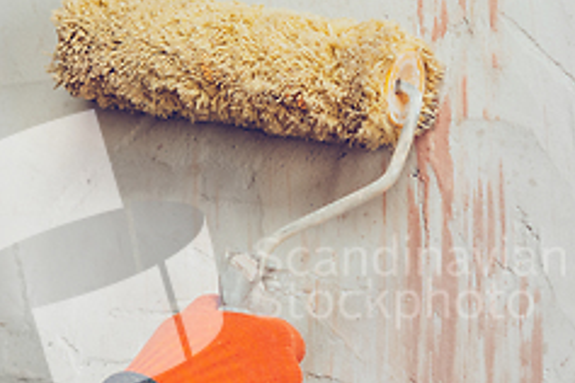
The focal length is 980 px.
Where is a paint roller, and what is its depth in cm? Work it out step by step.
Pixel: (248, 81)
Edge pixels: (59, 32), (433, 119)
Span in pixels = √((433 - 59)² + (119 - 32)²) = 384 px
Actual span ≈ 22.2 cm
Distance = focal length · actual span / span in pixels = 980 · 22.2 / 384 = 56.7 cm
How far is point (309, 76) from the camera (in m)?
0.56
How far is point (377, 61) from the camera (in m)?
0.54
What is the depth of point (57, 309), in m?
0.66
